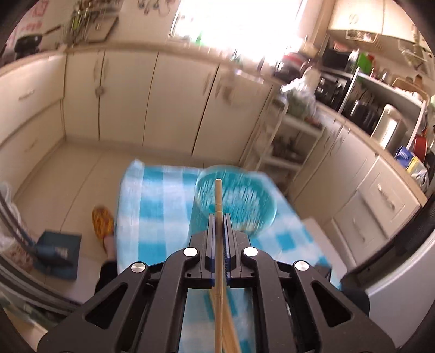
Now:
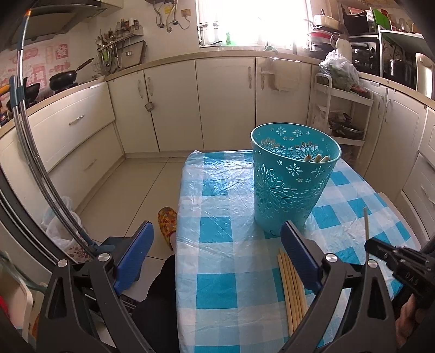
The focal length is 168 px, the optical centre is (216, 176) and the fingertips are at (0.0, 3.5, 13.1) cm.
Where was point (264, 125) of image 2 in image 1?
[210, 169]
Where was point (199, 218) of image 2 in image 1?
[137, 244]
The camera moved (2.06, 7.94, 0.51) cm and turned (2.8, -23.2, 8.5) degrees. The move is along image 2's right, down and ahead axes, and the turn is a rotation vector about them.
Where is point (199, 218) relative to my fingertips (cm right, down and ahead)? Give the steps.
In image 1: (137, 244)
Lens distortion: too large to triangulate
Estimated depth: about 30.3 cm
Right of the camera: about -3.0 cm
Down from the camera: about 7.8 cm
Offset = (right, down, depth) - fingertips = (-3.0, 7.8, 30.3) - (0.0, 3.5, 13.1) = (-3.0, 4.3, 17.2) cm
Is that point where the fingertips would close? no
